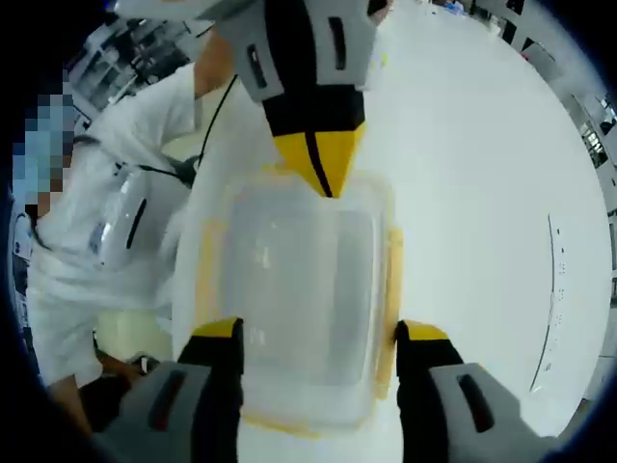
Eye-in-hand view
- Distance of point (267, 110) from the lens?
- 9.0 cm
- Compare the depth of point (321, 339) and point (408, 338); which is closer to the camera?
- point (408, 338)
- Depth to point (446, 311), please.
- 17.6 cm
- How far away does point (367, 402) sit from the point where this was shot?
- 16.3 cm
- Estimate the camera's range to point (368, 394).
- 16.6 cm
- How far is point (267, 110) located from point (448, 272)?
- 22.0 cm
